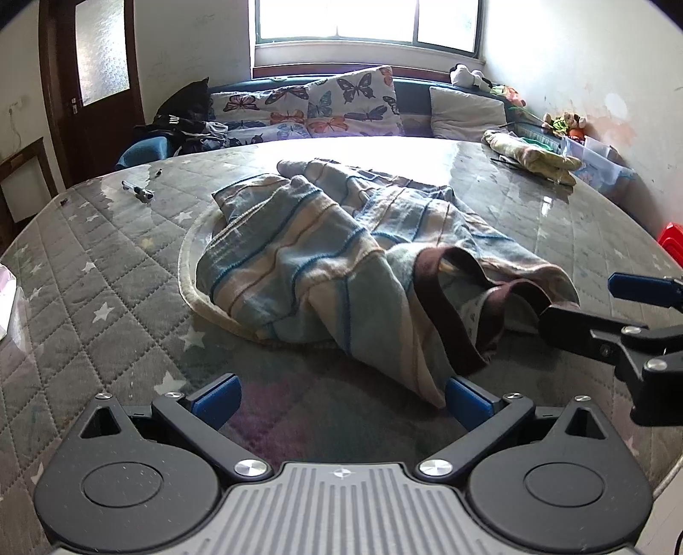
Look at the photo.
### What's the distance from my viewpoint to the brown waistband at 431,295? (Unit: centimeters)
approximately 17.4 cm

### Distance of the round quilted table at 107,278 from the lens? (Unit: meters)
approximately 0.262 m

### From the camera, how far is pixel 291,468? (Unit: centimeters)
approximately 6.3 cm

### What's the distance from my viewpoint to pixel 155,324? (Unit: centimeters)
approximately 22.2 cm

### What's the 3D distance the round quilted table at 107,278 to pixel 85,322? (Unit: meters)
approximately 0.063 m

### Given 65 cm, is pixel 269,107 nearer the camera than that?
no

